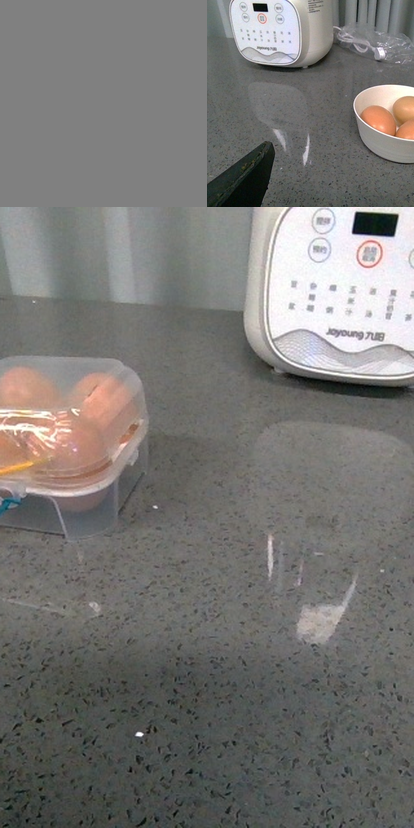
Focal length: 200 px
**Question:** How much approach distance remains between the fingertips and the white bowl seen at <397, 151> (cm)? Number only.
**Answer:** 8.0

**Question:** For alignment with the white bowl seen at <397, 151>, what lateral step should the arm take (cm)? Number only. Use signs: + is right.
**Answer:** 5.5

